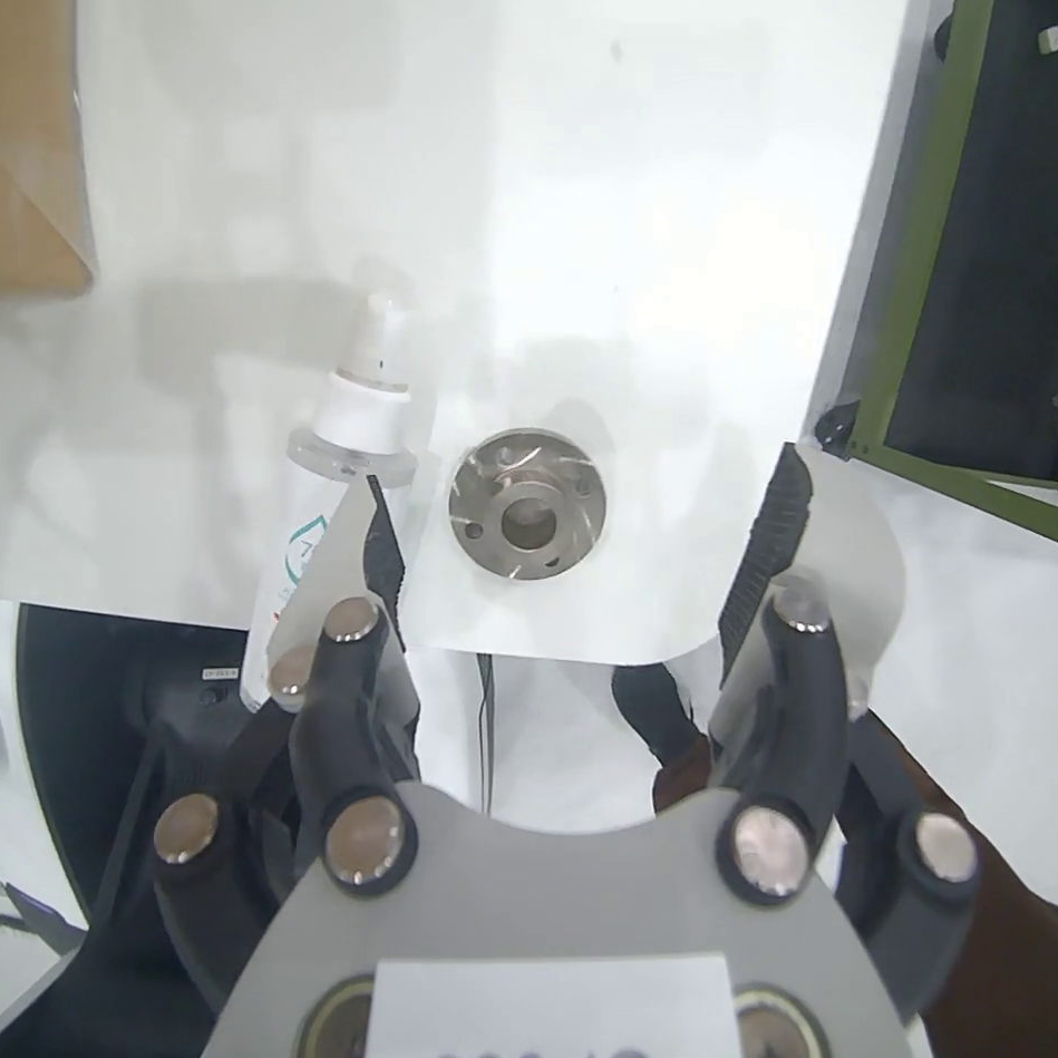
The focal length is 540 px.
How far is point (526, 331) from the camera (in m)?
0.182
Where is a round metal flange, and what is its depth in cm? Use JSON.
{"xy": [527, 497], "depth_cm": 18.6}
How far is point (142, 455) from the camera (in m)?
0.182
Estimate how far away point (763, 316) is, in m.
0.185
